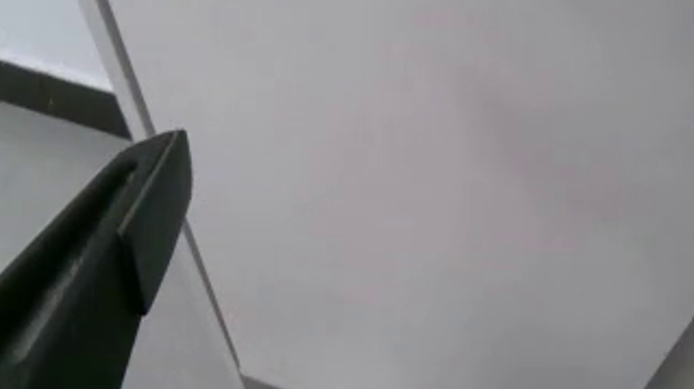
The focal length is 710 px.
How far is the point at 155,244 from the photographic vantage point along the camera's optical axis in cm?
11.6

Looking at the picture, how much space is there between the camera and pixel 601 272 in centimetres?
31.3

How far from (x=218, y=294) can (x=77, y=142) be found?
50.8 cm

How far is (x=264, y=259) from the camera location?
416mm

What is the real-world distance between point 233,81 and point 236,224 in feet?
0.367

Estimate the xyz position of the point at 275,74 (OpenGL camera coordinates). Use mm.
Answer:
(-29, 50, -296)

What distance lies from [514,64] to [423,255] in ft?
0.439

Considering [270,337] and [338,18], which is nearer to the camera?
[338,18]

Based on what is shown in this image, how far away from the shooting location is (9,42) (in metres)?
0.860

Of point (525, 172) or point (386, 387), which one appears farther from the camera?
point (386, 387)

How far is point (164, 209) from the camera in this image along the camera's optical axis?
0.398ft

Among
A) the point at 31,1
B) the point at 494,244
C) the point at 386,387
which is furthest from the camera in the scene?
the point at 31,1

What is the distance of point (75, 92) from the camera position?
865 millimetres

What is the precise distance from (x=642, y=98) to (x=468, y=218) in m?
0.105

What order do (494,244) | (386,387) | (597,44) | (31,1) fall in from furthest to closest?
(31,1)
(386,387)
(494,244)
(597,44)

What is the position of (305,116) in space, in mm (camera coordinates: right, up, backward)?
(-17, 34, -308)

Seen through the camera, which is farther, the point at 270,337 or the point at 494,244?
the point at 270,337

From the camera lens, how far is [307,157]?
0.330 metres

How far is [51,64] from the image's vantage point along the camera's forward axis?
0.858 meters

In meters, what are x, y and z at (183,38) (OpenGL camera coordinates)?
(-0.067, 0.065, -0.300)

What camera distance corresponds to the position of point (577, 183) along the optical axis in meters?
0.277

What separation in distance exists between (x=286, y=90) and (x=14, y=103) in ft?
2.427

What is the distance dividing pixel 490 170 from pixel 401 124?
4.2 cm
